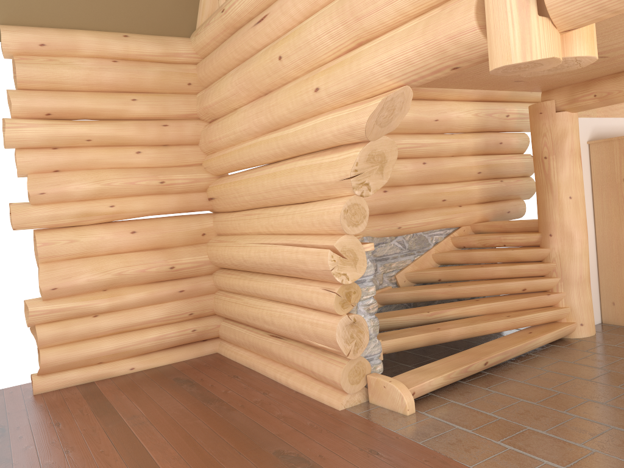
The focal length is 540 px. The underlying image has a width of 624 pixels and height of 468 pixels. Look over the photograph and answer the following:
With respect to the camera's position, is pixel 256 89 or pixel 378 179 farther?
pixel 256 89

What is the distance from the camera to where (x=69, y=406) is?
592cm

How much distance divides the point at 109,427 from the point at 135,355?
2.00 metres

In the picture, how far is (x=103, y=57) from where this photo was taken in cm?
687

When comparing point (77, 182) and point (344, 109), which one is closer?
point (344, 109)

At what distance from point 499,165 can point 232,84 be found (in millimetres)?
4067

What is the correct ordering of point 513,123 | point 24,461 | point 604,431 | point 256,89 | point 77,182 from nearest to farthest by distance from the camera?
1. point 604,431
2. point 24,461
3. point 256,89
4. point 77,182
5. point 513,123

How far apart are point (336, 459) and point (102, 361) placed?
3984mm

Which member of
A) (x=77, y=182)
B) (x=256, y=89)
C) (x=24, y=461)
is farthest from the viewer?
(x=77, y=182)

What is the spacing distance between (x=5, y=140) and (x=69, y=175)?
0.78m

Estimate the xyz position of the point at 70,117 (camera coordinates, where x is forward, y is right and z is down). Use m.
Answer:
(6.69, -2.98, -1.44)

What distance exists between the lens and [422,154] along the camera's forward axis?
723cm

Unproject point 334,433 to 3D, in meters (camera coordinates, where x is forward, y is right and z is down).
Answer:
(4.54, 0.19, 1.68)

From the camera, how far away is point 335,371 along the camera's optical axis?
5106 mm

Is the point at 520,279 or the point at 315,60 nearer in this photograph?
the point at 315,60

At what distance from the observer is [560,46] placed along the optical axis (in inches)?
120

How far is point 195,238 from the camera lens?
24.7ft

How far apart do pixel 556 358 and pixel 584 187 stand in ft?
7.89

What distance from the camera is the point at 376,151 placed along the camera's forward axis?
469cm

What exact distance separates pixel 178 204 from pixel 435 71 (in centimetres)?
458

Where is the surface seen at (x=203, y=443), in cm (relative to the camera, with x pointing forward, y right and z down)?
(460, -93, 179)

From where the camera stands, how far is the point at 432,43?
360 centimetres

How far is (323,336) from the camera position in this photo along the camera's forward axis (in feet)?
16.8
